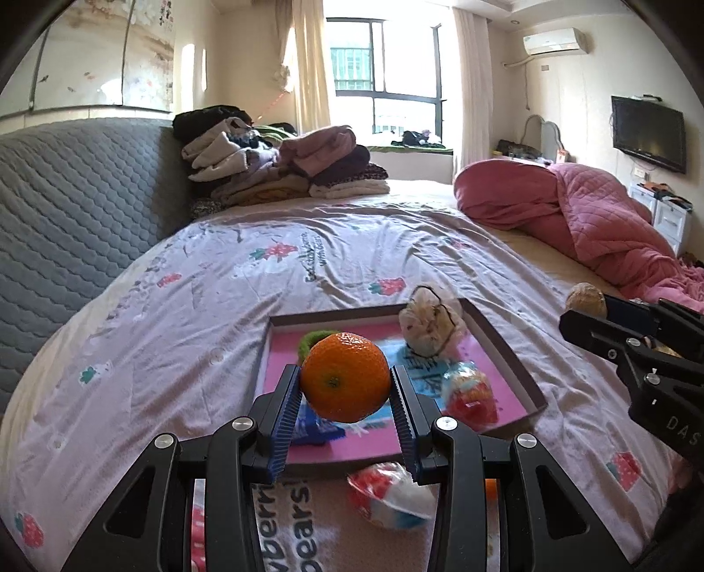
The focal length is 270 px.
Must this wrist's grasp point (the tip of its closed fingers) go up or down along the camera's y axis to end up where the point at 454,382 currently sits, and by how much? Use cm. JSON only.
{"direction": "down", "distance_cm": 4.2}

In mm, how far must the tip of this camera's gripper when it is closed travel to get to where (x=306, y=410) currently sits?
137

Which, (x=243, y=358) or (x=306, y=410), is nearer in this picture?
(x=306, y=410)

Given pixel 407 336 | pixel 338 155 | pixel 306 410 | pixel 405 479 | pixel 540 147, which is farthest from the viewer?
pixel 540 147

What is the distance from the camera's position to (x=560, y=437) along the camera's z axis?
0.20 metres

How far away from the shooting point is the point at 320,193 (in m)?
1.18

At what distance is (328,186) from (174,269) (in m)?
0.82

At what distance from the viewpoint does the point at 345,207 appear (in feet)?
2.91

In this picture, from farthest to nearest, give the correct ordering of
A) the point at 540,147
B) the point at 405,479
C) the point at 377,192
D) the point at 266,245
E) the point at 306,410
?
the point at 540,147 > the point at 377,192 > the point at 266,245 > the point at 306,410 > the point at 405,479

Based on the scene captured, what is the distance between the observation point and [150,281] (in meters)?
0.53

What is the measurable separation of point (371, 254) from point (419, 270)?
12.2 centimetres

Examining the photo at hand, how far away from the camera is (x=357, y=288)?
1.611ft

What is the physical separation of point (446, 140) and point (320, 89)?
179.0cm

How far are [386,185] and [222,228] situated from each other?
0.80m

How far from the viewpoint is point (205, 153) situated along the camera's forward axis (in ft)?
3.36

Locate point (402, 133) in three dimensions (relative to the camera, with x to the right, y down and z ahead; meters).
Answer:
(0.664, -2.052, 2.805)

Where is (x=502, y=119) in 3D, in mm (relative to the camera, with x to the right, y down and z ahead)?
(1858, -2180, 2319)

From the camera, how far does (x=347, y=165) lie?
44.92 inches

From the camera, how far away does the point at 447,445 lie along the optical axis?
0.07 metres

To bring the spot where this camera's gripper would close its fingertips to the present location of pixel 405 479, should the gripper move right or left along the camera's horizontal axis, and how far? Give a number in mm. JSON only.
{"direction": "right", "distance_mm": 41}

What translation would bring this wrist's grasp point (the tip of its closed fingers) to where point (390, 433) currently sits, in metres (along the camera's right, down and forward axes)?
(0.042, 0.094, 0.112)

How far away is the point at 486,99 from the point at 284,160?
258.2 centimetres

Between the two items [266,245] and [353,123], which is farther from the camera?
[353,123]

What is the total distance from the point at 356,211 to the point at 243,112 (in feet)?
3.09

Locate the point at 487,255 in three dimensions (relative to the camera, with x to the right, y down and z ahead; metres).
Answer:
(0.338, -0.110, 0.588)

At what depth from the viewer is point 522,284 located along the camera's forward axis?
1.565 ft

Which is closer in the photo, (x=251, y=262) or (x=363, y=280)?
(x=363, y=280)
